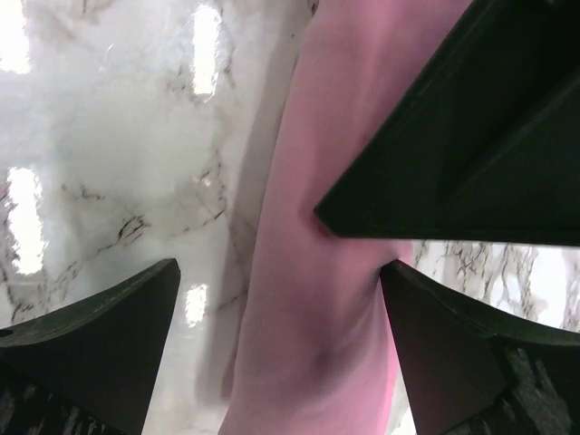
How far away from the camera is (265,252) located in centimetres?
13.5

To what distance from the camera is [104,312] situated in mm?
91

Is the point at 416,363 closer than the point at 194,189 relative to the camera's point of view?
Yes

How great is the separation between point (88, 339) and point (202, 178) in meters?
0.081

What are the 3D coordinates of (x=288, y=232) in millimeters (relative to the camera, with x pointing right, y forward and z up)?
(-1, 130, -5)

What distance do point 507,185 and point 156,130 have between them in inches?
4.76

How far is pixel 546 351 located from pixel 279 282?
0.297 feet

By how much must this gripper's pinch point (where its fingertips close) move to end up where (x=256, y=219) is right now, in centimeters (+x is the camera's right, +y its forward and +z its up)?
(-1.0, 1.5, 1.9)

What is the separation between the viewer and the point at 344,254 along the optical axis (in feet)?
0.416

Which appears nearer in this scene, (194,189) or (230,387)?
(194,189)

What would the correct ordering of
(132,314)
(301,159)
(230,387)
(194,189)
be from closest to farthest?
(132,314), (301,159), (194,189), (230,387)

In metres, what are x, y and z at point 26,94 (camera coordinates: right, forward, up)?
(-0.091, 0.120, 0.043)

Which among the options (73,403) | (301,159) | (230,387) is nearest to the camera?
(73,403)

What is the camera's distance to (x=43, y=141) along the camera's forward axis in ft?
0.411

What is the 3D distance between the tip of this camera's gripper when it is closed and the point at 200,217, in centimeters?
4.0

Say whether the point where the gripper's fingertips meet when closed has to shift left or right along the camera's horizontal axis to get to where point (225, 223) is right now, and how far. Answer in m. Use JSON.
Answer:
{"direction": "left", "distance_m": 0.024}

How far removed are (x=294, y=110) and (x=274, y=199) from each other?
0.114 feet

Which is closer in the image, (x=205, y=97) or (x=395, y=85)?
(x=395, y=85)

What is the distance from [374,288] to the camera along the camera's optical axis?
0.138 metres

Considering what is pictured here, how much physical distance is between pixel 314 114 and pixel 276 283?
0.207 ft

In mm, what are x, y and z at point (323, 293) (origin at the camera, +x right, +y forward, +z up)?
(11, 128, -27)

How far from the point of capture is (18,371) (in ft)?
0.207

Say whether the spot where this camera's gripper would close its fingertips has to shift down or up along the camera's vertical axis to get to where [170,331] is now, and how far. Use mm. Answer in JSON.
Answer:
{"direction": "down", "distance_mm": 31}

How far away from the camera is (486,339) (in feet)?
0.226

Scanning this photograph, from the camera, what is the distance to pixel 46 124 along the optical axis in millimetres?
125

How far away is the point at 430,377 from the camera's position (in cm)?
9.7

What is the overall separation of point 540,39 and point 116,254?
5.93 inches
